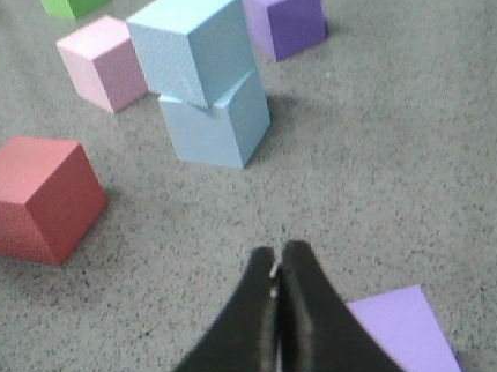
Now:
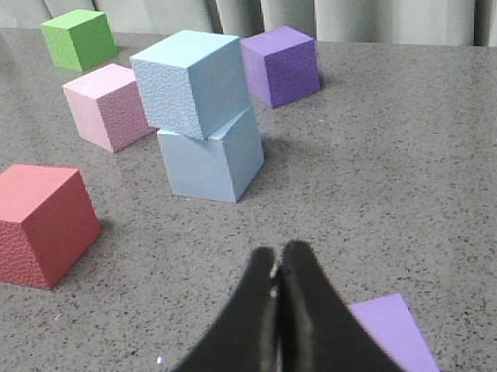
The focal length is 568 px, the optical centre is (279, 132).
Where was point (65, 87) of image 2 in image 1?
[59, 44]
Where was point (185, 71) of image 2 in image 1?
[185, 37]
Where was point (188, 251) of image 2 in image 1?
[198, 222]
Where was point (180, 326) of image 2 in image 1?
[193, 304]
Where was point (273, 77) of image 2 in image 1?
[276, 29]
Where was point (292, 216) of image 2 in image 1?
[302, 184]
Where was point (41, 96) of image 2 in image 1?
[34, 49]
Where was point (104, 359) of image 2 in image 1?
[119, 341]
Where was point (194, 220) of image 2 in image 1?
[201, 188]
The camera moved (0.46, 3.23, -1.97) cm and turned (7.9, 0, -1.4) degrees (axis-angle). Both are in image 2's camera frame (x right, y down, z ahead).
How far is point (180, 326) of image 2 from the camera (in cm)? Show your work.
Same point in image 1: (193, 304)
Lens distortion: small
With the camera's turn undone = (193, 304) rotated by (-7.9, 0, 1.4) degrees = (183, 391)
Shift in y = 391 - 326 = 65 px
Pixels from centre = 391 - 132 = 259 px
Depth = (focal length · move down - pixels from centre · move ahead) / shift = (568 · 3.23 - 259 · (-1.97)) / 65 = (1834.64 - (-510.23)) / 65 = 2344.87 / 65 = 36.1 cm
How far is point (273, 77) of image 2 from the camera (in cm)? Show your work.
Same point in image 1: (276, 29)
Lens distortion: small
With the camera's turn undone = (276, 29) rotated by (-7.9, 0, 1.4) degrees = (278, 108)
Shift in y = 108 - 77 = 31 px
Pixels from centre = 108 - 132 = -24 px
Depth = (focal length · move down - pixels from centre · move ahead) / shift = (568 · 3.23 - (-24) · (-1.97)) / 31 = (1834.64 - 47.28) / 31 = 1787.36 / 31 = 57.7 cm
